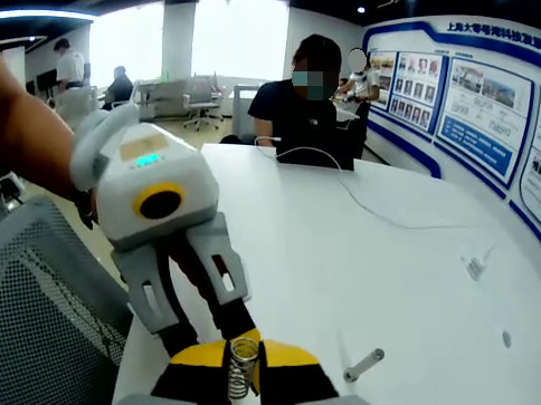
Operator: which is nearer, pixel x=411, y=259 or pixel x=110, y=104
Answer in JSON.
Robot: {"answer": "pixel x=411, y=259"}
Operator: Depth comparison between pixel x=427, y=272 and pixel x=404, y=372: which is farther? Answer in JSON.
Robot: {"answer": "pixel x=427, y=272"}
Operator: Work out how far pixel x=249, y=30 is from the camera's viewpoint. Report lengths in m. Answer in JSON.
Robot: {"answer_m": 3.46}
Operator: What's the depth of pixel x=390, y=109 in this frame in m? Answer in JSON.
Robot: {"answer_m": 3.18}
